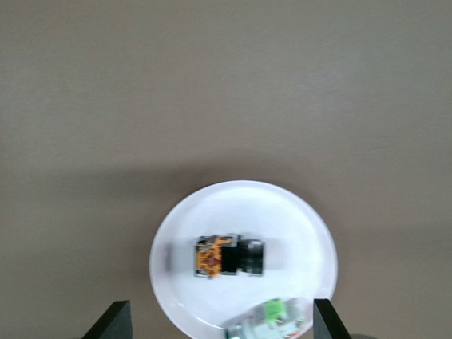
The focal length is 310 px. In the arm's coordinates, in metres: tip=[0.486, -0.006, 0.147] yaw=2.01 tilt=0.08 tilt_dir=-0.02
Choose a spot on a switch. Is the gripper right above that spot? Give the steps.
Switch: at (228, 256)
Where the gripper would land: (234, 225)
Error right in the picture ≈ -0.005 m
Error up in the picture ≈ -0.022 m
Picture right, in the arm's axes = (cos(yaw), sin(yaw)) = (cos(2.01), sin(2.01)) = (-0.425, 0.905)
Picture up, in the arm's axes = (-sin(yaw), cos(yaw)) = (-0.905, -0.425)
Move = error right × picture right + error up × picture up = -0.005 × (-0.425, 0.905) + (-0.022) × (-0.905, -0.425) = (0.022, 0.005) m
Goal = tip + move = (0.486, -0.006) + (0.022, 0.005) = (0.508, -0.001) m
Length of the move = √(0.022² + 0.005²) = 0.023 m
Lined up (within 0.02 m)? 0.023 ≥ 0.02, so no
